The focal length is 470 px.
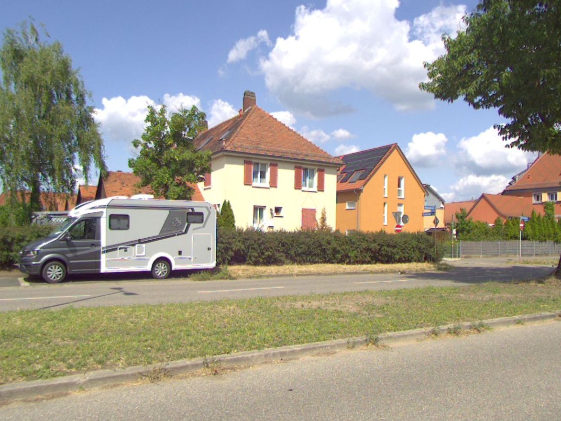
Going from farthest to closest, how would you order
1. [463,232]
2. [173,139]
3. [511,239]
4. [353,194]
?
1. [353,194]
2. [511,239]
3. [463,232]
4. [173,139]

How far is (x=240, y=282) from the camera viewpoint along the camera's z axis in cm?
1470

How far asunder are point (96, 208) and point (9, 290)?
4.68m

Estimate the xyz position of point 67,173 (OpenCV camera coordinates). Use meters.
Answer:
(-13.50, -2.22, 29.06)

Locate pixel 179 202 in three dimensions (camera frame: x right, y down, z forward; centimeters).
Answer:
(-378, -30, 1729)

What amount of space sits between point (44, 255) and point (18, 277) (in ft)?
3.31

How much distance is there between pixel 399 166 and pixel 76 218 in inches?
1660

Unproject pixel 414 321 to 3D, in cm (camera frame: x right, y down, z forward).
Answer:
(198, 159, 708)

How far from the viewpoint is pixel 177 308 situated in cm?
757

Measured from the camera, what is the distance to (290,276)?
55.9ft

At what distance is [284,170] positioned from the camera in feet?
103

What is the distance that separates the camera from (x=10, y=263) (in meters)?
16.9

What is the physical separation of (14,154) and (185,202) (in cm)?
1501

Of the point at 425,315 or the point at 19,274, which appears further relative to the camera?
the point at 19,274

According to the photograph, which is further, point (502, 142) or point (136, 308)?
point (502, 142)

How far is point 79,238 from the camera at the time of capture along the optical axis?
50.5 feet

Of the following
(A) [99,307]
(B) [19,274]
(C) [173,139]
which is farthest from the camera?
(C) [173,139]

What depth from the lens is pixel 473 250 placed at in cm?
3642

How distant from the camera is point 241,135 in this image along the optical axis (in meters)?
30.7

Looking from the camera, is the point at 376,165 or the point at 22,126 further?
the point at 376,165

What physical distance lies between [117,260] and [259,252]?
741cm

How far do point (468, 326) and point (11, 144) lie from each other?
27.3 m

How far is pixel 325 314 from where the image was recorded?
7269 mm
